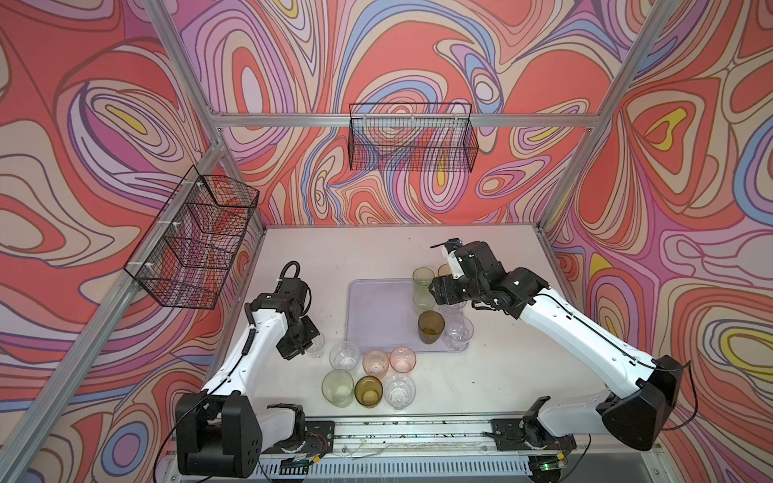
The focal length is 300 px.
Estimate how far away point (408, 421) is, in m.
0.79
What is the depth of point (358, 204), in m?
1.19
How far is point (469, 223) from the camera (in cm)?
126.7
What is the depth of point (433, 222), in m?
1.27
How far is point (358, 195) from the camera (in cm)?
115.3
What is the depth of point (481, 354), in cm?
89.3
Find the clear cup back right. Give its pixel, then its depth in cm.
(450, 310), 96.7 cm
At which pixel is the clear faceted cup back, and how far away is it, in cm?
(459, 332), 92.2 cm
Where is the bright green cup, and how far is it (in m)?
(424, 276), 0.979 m
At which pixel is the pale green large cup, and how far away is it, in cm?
(337, 387), 83.2 cm
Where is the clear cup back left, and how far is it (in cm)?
(346, 355), 86.9 cm
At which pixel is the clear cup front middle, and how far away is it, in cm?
(400, 390), 82.4 cm
